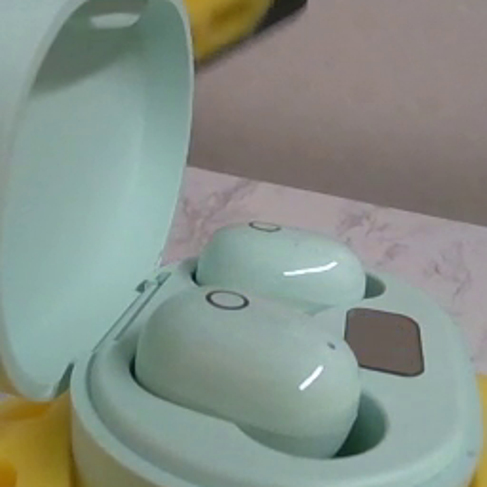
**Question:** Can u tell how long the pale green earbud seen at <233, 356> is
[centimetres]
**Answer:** 2.1 centimeters.

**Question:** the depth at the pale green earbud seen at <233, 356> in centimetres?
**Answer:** 6.5 centimeters.

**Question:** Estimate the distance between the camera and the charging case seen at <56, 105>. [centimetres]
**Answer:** 8.1 centimeters.

